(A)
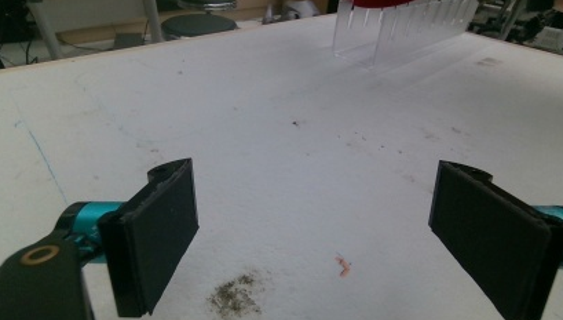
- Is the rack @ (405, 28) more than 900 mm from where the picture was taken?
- Nope.
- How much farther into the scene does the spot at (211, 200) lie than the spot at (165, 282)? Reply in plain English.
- How much farther the spot at (211, 200) is than the spot at (165, 282) from the camera: 108 mm.
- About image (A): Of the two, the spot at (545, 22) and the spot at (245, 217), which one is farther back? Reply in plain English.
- Between the spot at (545, 22) and the spot at (245, 217), the more distant from the lens is the spot at (545, 22).
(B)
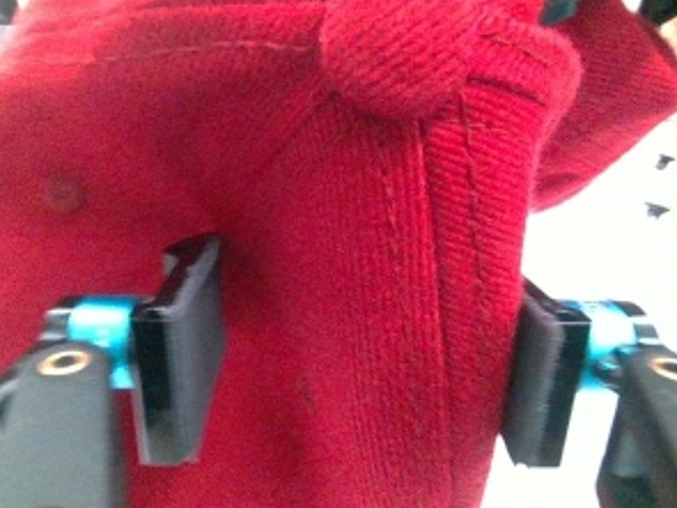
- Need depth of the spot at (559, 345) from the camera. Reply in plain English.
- In camera coordinates, the spot at (559, 345) has a depth of 74 mm.
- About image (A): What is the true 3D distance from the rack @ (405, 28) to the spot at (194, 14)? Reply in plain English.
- The direct distance between the rack @ (405, 28) and the spot at (194, 14) works out to 1220 mm.
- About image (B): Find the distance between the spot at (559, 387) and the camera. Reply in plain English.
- Looking through the camera, the spot at (559, 387) is about 77 mm away.
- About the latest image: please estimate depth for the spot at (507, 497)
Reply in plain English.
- The depth of the spot at (507, 497) is 259 mm.
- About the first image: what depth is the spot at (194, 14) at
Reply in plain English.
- The estimated depth of the spot at (194, 14) from the camera is 1353 mm.
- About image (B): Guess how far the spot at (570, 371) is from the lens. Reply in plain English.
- In camera coordinates, the spot at (570, 371) has a depth of 76 mm.
